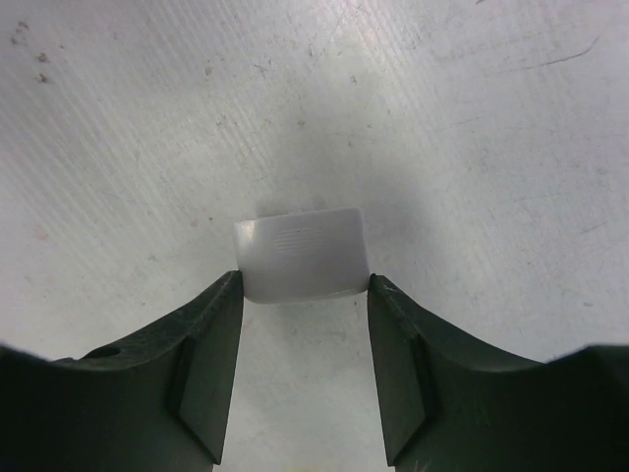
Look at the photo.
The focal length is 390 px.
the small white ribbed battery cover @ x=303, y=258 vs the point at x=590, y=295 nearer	The small white ribbed battery cover @ x=303, y=258
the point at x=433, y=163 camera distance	15.1 cm
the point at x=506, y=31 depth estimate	13.4 cm
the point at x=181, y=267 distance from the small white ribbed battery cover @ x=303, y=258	6.3 cm
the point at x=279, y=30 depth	13.8 cm
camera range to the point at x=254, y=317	18.1 cm
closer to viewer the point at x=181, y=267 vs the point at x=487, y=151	The point at x=487, y=151
